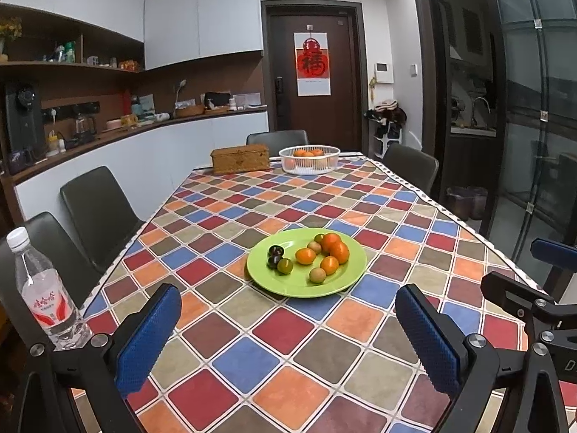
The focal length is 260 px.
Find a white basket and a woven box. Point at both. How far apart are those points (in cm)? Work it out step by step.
White basket: at (309, 166), depth ~ 101.1 cm
Woven box: at (241, 159), depth ~ 111.3 cm
Difference across the image ~ 29.2 cm
Depth difference = 111.3 - 101.1 = 10.2 cm
Straight-line distance = sqrt(difference across the image**2 + depth difference**2) = sqrt(29.2**2 + 10.2**2) = 30.9 cm
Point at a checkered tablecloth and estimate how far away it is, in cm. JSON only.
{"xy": [274, 382], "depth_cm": 26.7}
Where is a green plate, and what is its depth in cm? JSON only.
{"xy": [346, 281], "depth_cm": 40.9}
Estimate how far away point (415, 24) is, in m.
1.564
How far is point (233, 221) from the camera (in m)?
0.685
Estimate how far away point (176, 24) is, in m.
1.608
